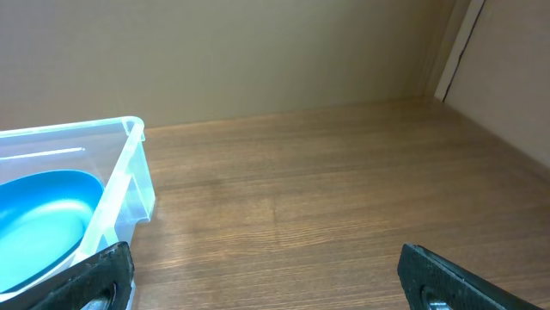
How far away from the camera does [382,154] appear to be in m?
0.531

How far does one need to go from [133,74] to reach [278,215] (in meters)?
0.426

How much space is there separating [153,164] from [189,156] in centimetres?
6.9

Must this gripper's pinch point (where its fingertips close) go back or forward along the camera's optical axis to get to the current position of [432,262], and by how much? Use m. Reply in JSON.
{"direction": "back", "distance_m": 0.017}

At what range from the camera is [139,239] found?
0.393m

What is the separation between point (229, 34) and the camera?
566 mm

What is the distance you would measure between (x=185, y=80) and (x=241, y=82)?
4.78 inches

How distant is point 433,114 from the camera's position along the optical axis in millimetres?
648

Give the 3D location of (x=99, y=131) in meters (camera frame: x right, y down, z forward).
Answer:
(-0.255, -0.033, 0.407)

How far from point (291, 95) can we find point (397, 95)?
282 millimetres

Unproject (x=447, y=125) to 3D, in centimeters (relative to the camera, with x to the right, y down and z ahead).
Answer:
(38.6, -6.3, 61.0)

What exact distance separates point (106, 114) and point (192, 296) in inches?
18.84

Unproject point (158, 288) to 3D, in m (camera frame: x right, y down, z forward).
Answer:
(-0.137, 0.161, 0.334)

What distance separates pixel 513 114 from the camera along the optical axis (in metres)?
0.540

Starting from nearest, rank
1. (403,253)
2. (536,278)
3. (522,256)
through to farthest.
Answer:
(403,253) → (536,278) → (522,256)

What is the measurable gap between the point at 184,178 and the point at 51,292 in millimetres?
452

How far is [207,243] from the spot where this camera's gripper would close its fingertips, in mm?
315

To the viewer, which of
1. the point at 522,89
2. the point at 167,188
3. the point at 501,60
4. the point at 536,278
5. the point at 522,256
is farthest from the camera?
the point at 501,60

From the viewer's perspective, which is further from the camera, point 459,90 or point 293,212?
point 459,90

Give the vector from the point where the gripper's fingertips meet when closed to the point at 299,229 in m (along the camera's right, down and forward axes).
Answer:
(0.039, 0.072, 0.302)

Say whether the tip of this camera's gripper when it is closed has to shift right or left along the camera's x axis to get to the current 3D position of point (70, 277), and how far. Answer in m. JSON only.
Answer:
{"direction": "left", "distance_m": 0.048}

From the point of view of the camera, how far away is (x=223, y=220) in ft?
1.370

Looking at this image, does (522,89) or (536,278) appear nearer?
(536,278)

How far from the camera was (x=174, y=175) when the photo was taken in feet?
1.662

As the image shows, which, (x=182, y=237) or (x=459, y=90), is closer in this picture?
(x=182, y=237)

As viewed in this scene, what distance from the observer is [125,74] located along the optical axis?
576mm

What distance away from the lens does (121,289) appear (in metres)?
0.087
